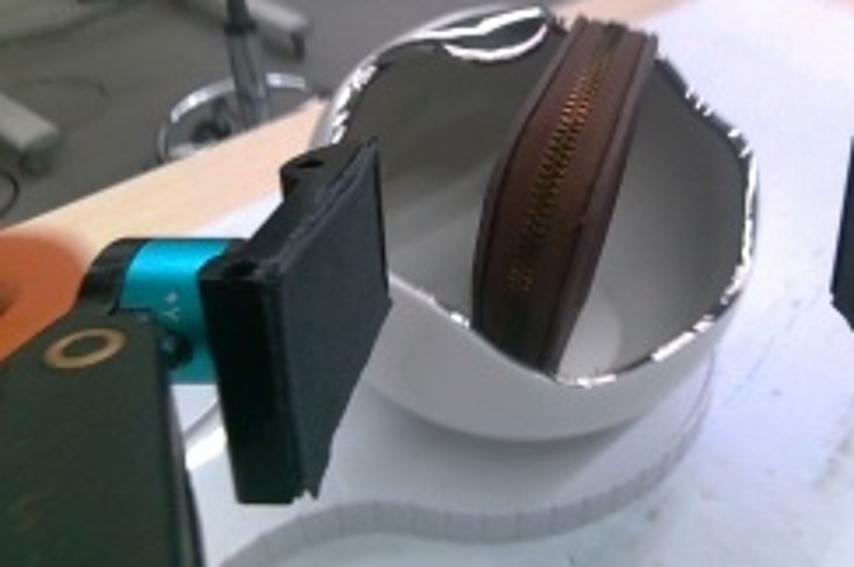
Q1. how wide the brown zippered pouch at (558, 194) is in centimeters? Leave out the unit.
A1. 3.0

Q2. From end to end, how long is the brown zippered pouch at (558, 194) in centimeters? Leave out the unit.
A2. 9.5

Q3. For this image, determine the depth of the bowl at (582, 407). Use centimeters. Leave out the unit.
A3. 19.2

